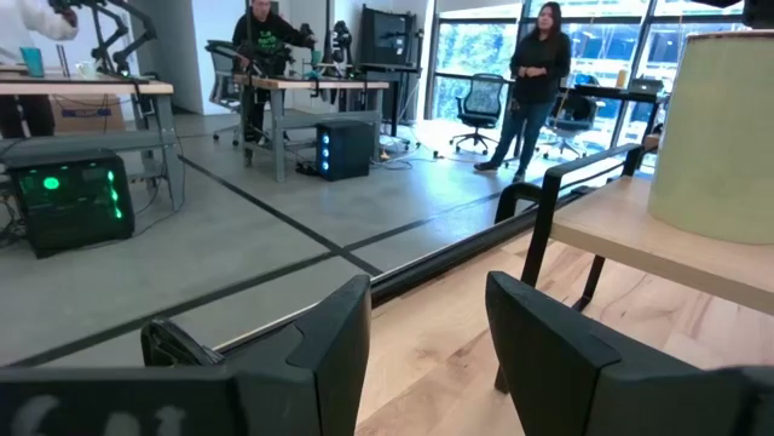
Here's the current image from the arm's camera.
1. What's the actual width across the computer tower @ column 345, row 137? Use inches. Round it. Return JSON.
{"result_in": 20}
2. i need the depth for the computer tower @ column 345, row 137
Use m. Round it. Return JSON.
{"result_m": 3.36}
